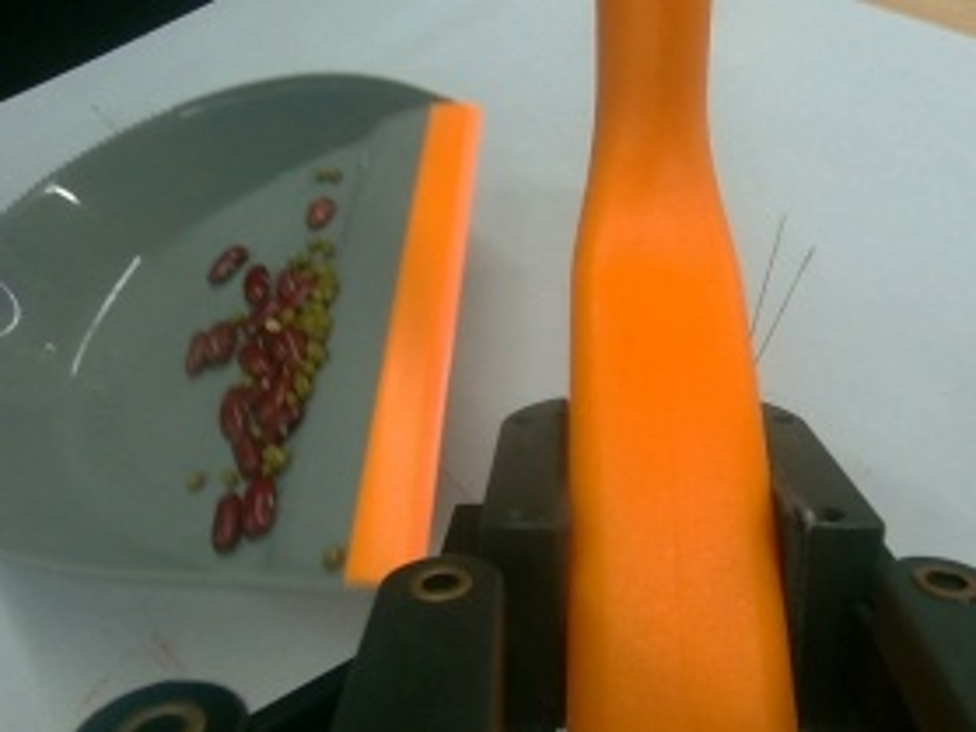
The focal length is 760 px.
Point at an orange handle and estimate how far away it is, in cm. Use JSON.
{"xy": [680, 716], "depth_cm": 7.2}
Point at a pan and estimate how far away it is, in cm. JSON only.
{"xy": [71, 464], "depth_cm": 22.2}
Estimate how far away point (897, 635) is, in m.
0.067
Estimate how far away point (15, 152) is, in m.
0.372
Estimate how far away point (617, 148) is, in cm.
11.0
